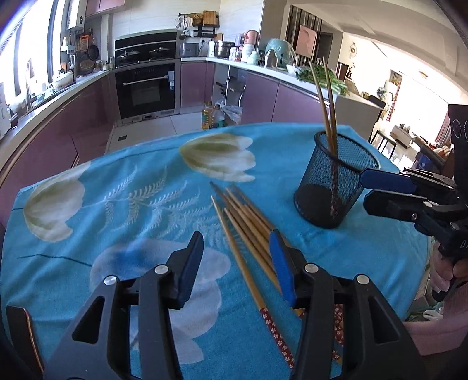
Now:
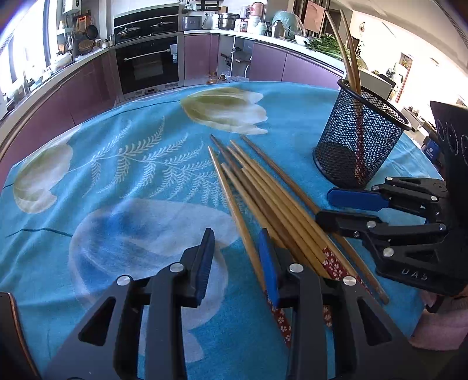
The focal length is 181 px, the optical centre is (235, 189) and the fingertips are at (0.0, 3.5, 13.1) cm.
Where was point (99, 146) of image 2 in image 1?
[109, 187]
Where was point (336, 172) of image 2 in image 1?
[313, 212]
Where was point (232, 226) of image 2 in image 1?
[224, 262]
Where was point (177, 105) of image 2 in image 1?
[177, 153]
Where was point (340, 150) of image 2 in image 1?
[319, 191]
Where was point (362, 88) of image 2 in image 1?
[338, 135]
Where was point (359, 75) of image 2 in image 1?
[335, 122]
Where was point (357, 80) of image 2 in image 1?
[334, 128]
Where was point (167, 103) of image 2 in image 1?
[168, 150]
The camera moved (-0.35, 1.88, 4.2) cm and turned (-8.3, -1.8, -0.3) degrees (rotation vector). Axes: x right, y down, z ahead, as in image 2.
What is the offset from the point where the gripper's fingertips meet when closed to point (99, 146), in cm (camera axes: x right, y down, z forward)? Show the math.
Match in image 1: (109, 187)
Lens distortion: too large to triangulate
Depth by eye: about 16.8 cm
Right of the camera: about -16.5 cm
Down from the camera: about -5.2 cm
Offset = (right, down, depth) - fingertips = (-16.5, -5.2, 16.8) - (0.0, 3.5, 13.1) = (-16.5, -8.7, 3.7) cm
Between the fingers? no
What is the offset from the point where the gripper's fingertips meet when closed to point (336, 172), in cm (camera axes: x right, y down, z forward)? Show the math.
Match in image 1: (313, 212)
Lens distortion: too large to triangulate
Depth by eye: about 16.9 cm
Right of the camera: about 10.6 cm
Down from the camera: about -1.9 cm
Offset = (right, down, depth) - fingertips = (10.6, -1.9, 16.9) - (0.0, 3.5, 13.1) = (10.6, -5.4, 3.8) cm
Between the fingers? no
